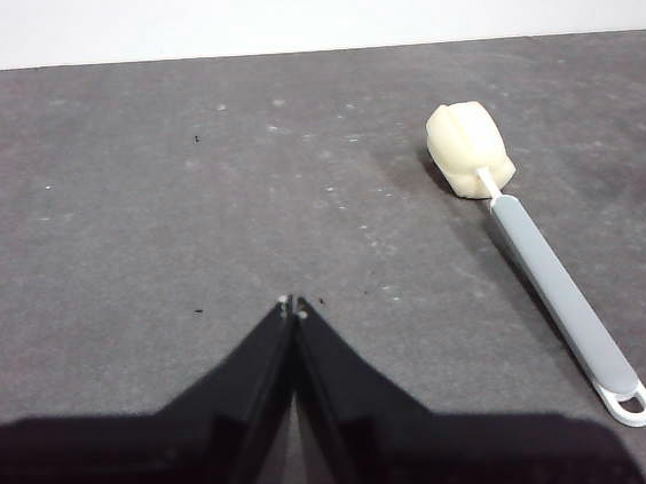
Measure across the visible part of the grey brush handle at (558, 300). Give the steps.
Actual size: about 2.0 cm
Edges: (547, 308), (578, 287)
Apparent size = sqrt((578 - 547)^2 + (308 - 287)^2) = 37 px
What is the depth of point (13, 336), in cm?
29.1
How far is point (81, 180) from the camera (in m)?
0.442
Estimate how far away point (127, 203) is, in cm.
41.0
